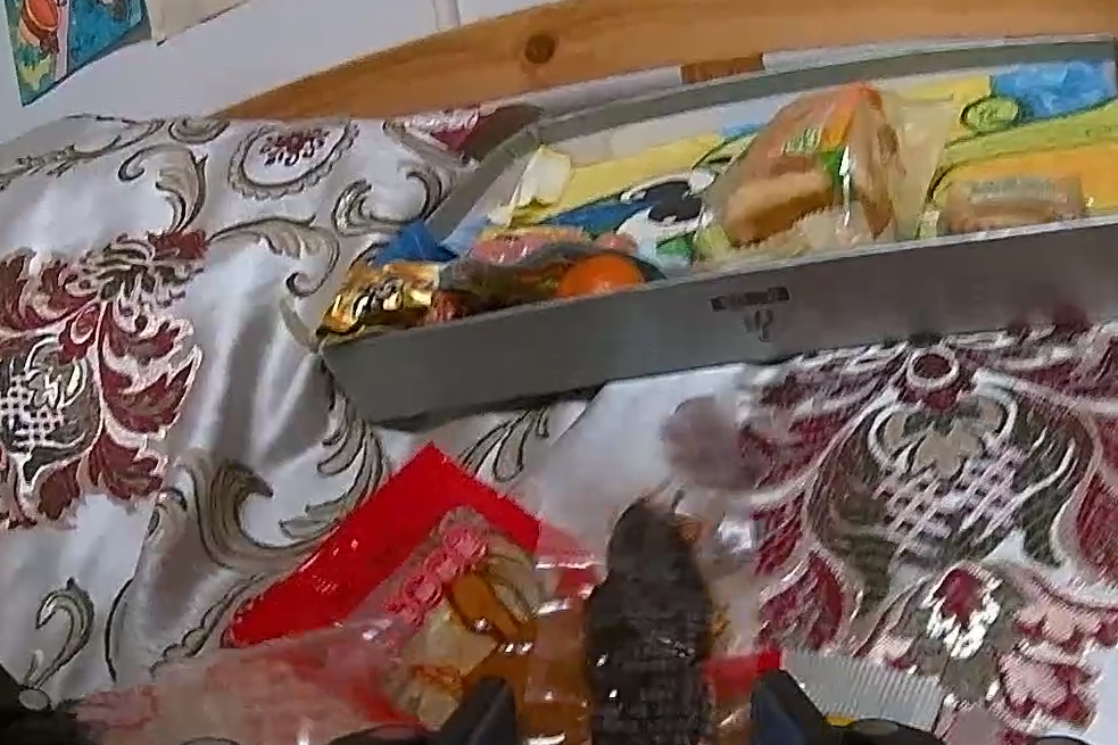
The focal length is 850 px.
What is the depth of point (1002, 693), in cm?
16.5
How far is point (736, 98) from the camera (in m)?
0.441
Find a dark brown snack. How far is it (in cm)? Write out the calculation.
Pixel: (651, 607)
Edge pixels: (588, 681), (704, 684)
Size in the image = √((704 − 588)² + (684 − 681)²) = 116 px
True size ≈ 2.1 cm
Distance = focal length × true size ÷ size in the image = 850 × 2.1 ÷ 116 = 15.4 cm
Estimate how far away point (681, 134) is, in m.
0.455
